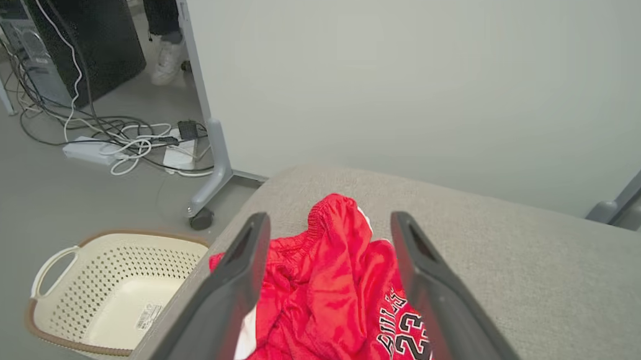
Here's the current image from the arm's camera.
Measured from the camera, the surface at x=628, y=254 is 32.9cm away.
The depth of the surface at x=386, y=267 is 26.4cm.
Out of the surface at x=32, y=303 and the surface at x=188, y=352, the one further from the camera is the surface at x=32, y=303.
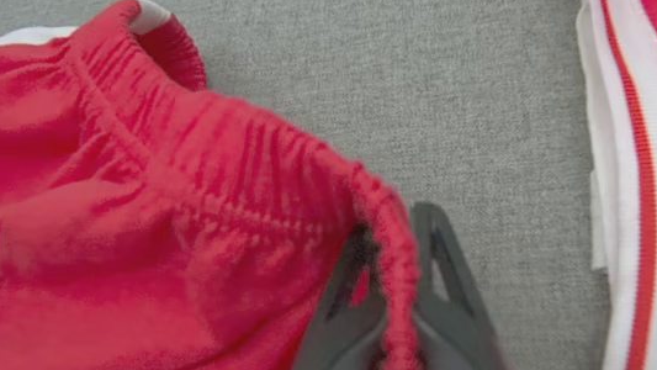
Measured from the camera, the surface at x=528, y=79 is 16.0cm away.
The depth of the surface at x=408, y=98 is 17.1cm.
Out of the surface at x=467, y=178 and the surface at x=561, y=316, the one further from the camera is the surface at x=467, y=178.
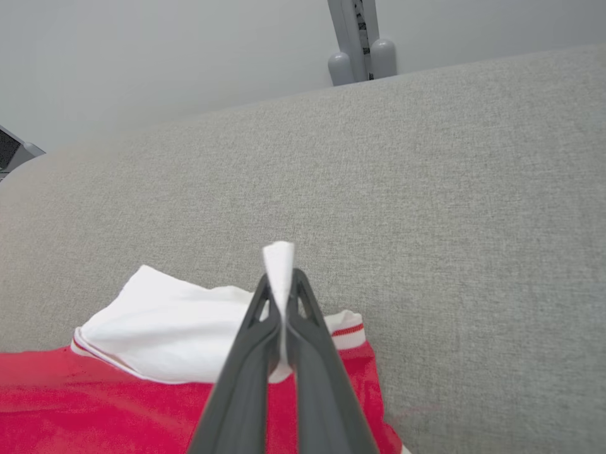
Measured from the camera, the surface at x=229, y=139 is 31.4cm away.
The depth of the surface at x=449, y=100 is 25.2cm.
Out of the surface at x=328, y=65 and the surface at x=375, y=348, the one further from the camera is the surface at x=328, y=65.
